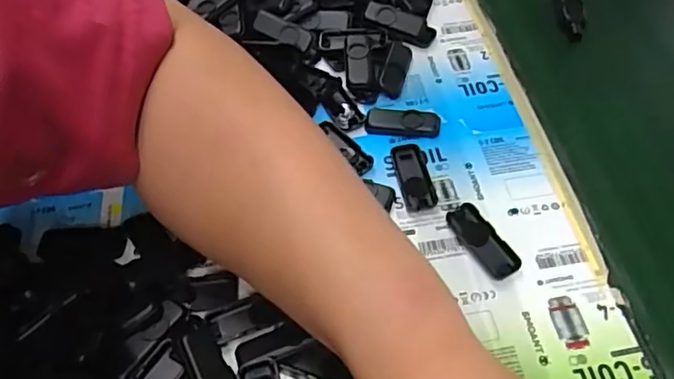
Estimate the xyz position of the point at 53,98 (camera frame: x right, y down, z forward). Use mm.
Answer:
(-107, -34, 213)

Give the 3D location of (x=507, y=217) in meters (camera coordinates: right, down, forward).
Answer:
(0.094, 0.016, 0.314)

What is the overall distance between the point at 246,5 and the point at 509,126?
0.649ft

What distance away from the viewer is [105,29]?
226 mm

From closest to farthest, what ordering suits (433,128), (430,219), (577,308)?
(577,308) < (430,219) < (433,128)

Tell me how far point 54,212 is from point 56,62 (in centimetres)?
14.7

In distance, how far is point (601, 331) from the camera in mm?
273

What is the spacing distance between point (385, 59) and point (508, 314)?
18.6 cm

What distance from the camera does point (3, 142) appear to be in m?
0.215

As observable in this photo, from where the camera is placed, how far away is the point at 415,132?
349 mm

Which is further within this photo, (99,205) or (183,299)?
(99,205)

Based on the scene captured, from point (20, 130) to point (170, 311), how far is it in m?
0.112

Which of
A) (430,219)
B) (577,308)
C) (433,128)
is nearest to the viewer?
(577,308)

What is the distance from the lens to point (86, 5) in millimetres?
225

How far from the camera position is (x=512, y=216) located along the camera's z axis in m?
0.314

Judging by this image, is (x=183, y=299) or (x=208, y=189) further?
(x=183, y=299)

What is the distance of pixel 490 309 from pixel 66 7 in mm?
233

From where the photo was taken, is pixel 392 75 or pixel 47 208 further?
pixel 392 75

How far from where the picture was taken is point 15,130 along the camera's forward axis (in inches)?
8.35

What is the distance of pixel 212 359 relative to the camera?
261 mm

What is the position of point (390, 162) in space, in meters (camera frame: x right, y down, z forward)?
(0.032, -0.016, 0.340)

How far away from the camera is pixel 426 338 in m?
0.209

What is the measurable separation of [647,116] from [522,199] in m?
0.603
